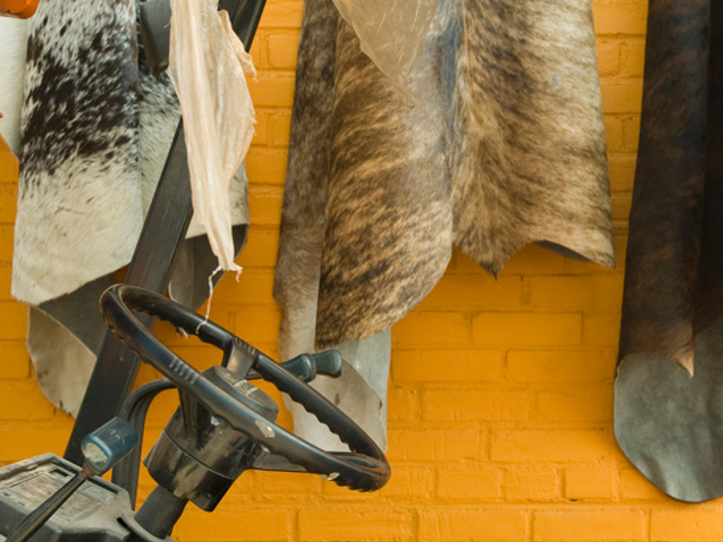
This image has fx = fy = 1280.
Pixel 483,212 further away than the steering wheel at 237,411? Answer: Yes.
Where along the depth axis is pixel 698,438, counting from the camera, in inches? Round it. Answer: 84 inches.
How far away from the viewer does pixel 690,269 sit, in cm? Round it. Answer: 199 centimeters.
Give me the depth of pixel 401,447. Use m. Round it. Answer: 2.19 meters.
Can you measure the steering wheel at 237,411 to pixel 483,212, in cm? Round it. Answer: 77 centimeters.
